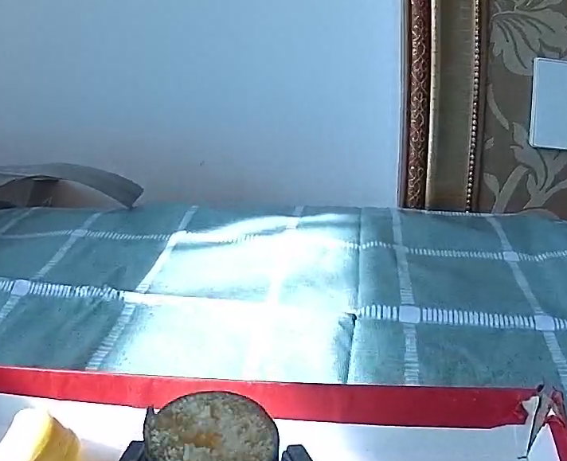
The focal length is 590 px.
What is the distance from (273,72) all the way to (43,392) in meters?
0.46

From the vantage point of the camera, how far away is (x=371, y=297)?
1.274 ft

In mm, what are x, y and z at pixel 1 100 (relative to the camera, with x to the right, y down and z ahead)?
(-348, -174, 682)

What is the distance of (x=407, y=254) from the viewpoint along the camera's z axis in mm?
459

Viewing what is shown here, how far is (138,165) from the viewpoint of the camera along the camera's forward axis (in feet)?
2.28

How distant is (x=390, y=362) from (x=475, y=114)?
326 mm

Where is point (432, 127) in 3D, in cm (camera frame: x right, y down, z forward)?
(14.4, -10.1, 56.1)

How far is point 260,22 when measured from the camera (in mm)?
616

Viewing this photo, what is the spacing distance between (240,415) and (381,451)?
135 mm

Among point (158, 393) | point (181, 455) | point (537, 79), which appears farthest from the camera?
point (537, 79)

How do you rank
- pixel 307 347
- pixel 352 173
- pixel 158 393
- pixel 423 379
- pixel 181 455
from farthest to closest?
pixel 352 173
pixel 307 347
pixel 423 379
pixel 158 393
pixel 181 455

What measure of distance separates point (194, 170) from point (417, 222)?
0.28 m

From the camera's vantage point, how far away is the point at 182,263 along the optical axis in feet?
1.44

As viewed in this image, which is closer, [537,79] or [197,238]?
[197,238]

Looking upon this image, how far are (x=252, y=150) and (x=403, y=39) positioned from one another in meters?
0.22

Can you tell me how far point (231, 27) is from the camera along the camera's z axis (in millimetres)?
622

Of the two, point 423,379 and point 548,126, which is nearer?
point 423,379

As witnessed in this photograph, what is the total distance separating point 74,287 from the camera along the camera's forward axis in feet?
1.33

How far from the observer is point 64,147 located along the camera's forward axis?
69.5cm

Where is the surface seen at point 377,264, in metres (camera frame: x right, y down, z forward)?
(0.069, 0.024, 0.434)

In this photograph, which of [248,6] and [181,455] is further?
[248,6]

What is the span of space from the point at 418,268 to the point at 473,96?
21.5cm

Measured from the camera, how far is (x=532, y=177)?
57.9 centimetres
